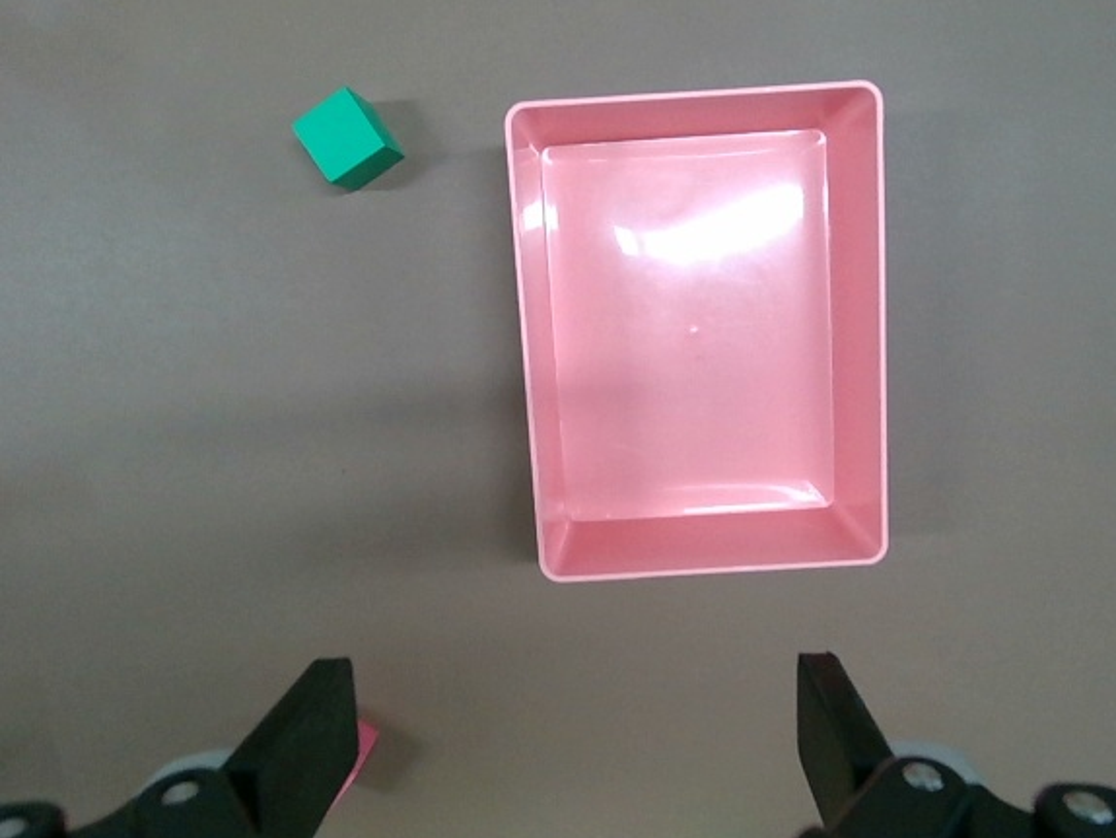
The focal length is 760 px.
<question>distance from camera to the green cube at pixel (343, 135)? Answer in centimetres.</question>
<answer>Approx. 52.5 centimetres</answer>
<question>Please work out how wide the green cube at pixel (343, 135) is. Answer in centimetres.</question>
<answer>Approx. 5.5 centimetres</answer>
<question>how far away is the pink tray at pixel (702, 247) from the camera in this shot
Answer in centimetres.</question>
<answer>Approx. 58.0 centimetres</answer>
